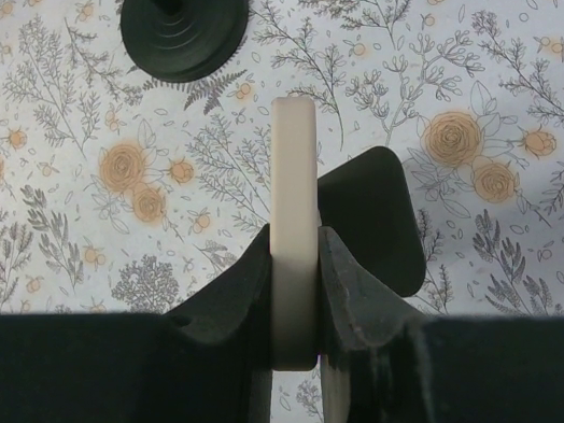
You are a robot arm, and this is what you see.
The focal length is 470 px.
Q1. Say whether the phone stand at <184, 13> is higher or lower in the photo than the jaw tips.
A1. Higher.

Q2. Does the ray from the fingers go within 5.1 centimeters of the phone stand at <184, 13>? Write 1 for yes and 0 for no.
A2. 0

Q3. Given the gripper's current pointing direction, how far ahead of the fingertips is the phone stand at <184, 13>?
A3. 25.7 centimeters.

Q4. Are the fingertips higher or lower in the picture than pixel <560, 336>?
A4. Higher.

